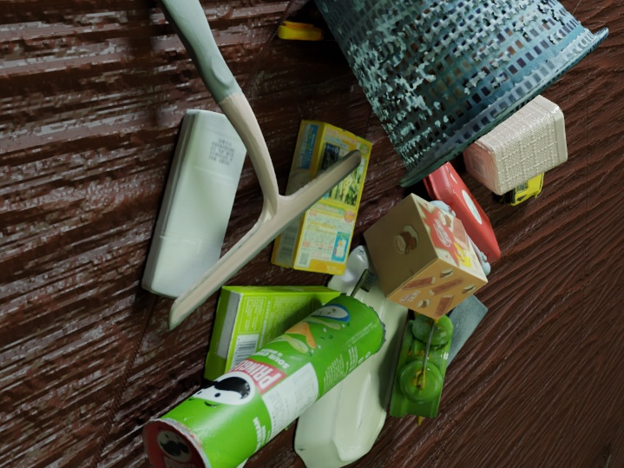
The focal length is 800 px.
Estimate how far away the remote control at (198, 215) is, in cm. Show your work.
Opposite edges: (220, 112), (173, 298)
True size across the view ≈ 15.2 cm
Apparent size = √((220 − 173)² + (298 − 112)²) = 192 px
Depth = focal length × true size ÷ apparent size = 800 × 15.2 ÷ 192 = 63.3 cm
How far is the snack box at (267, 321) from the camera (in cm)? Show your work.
Opposite edges: (205, 380), (336, 290)
True size across the view ≈ 15.1 cm
Apparent size = √((336 − 205)² + (380 − 290)²) = 159 px
Depth = focal length × true size ÷ apparent size = 800 × 15.1 ÷ 159 = 76.0 cm
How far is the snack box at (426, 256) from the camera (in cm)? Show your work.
Opposite edges: (388, 211), (457, 305)
True size across the view ≈ 12.8 cm
Apparent size = √((457 − 388)² + (305 − 211)²) = 117 px
Depth = focal length × true size ÷ apparent size = 800 × 12.8 ÷ 117 = 87.5 cm
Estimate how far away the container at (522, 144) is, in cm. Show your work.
Opposite edges: (472, 176), (561, 111)
True size across the view ≈ 14.3 cm
Apparent size = √((561 − 472)² + (176 − 111)²) = 110 px
Depth = focal length × true size ÷ apparent size = 800 × 14.3 ÷ 110 = 104.0 cm
